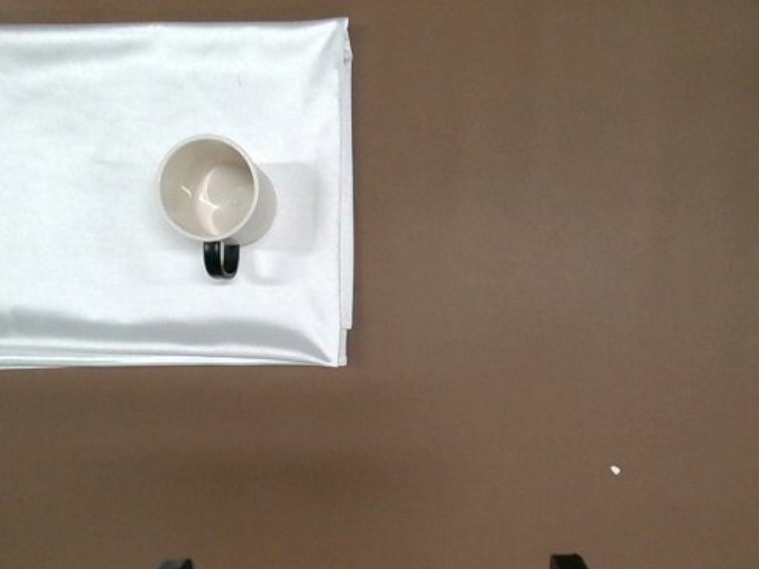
Q: Distance of the mug from the lens? In cm, please. Round it. Don't use digits.
A: sixty-two centimetres
Q: I need the width of the mug. In cm, please. Round it. Don't use digits.
A: ten centimetres
